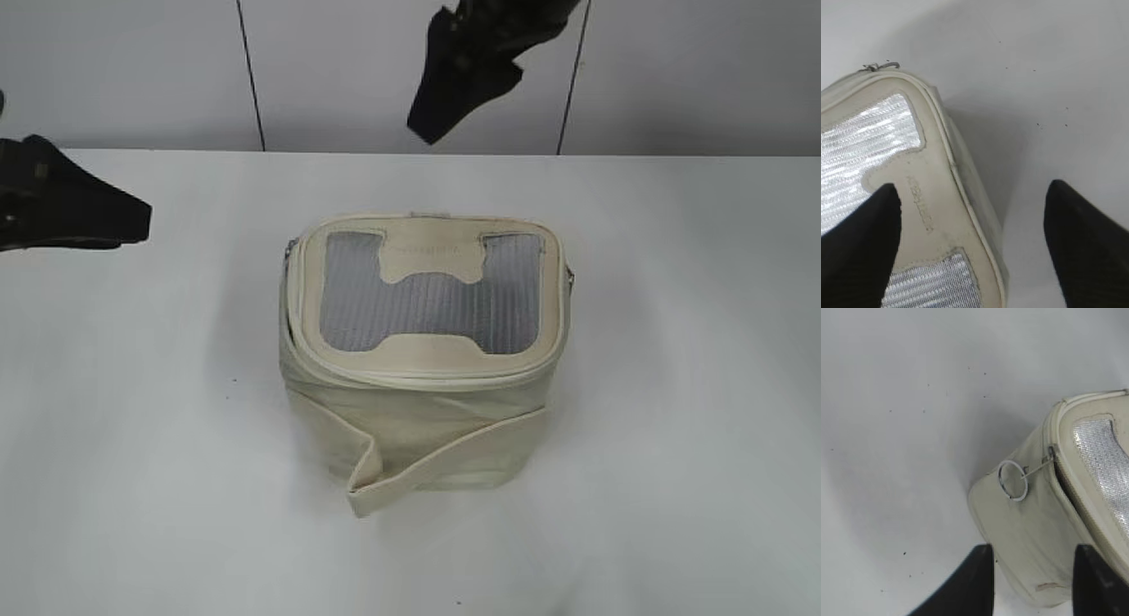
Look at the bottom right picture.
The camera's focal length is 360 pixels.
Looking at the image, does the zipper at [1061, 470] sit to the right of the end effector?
Yes
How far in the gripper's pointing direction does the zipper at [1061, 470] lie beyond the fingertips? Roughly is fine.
Estimated 0.11 metres.
